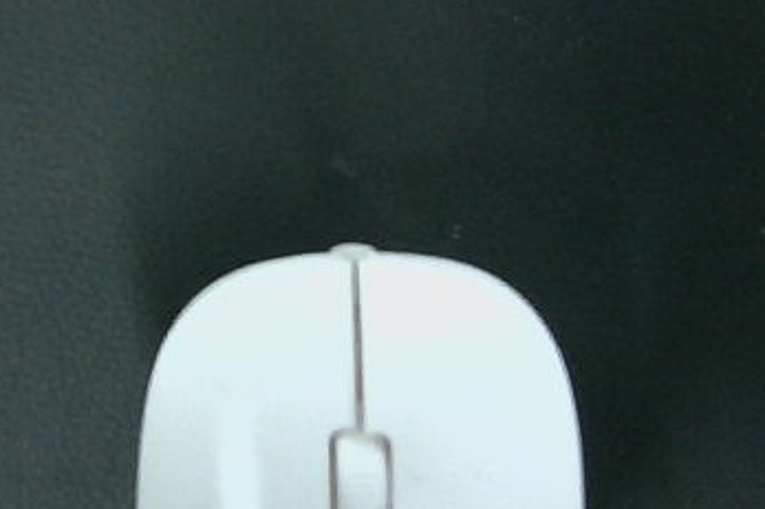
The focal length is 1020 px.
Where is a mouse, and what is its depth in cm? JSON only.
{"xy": [362, 485], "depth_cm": 13.1}
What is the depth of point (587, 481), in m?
0.167
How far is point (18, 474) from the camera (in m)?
0.166
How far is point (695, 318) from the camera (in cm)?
16.4
